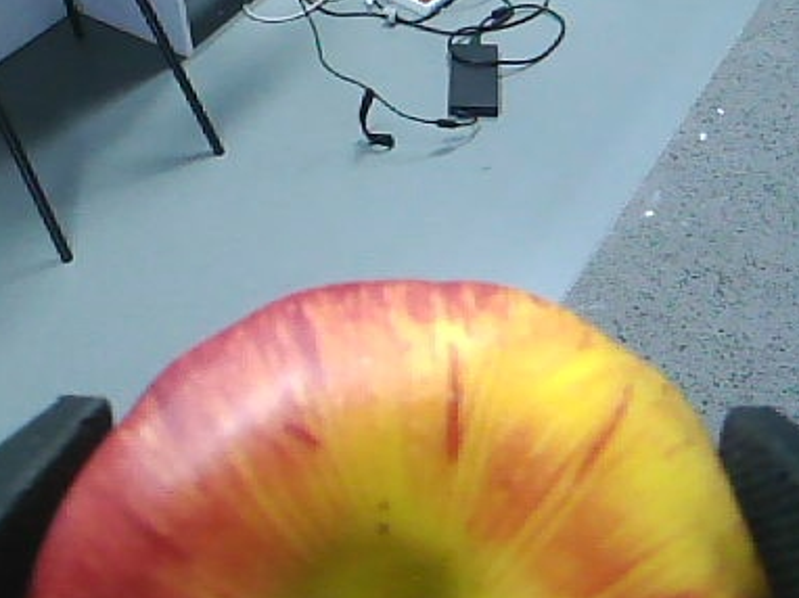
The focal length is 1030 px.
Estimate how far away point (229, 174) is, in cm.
192.0
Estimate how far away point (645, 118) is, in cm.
203.2
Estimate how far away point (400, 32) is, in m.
2.222
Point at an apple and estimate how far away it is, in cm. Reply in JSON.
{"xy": [408, 517], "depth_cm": 9.1}
